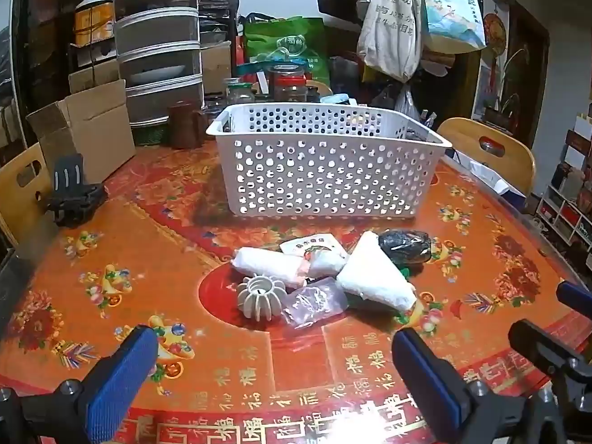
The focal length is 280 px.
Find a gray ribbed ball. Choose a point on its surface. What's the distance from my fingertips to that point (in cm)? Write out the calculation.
Where the fingertips would meet: at (274, 318), depth ≈ 13.1 cm
Gray ribbed ball: at (260, 297), depth ≈ 22.6 cm
Ahead = object depth - fingertip depth = 22.6 - 13.1 = 9.5 cm
Right of the fingertips ≈ -1.2 cm
Down from the fingertips ≈ 0.7 cm
Total distance = √(ahead² + right² + down²) = √(9.5² + (-1.2)² + 0.7²) = 9.6 cm
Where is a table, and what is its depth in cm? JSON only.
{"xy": [79, 322], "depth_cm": 23.2}
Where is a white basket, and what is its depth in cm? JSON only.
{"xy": [327, 173], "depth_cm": 30.8}
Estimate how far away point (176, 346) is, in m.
0.223
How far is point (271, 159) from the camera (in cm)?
30.4
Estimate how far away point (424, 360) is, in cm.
7.5
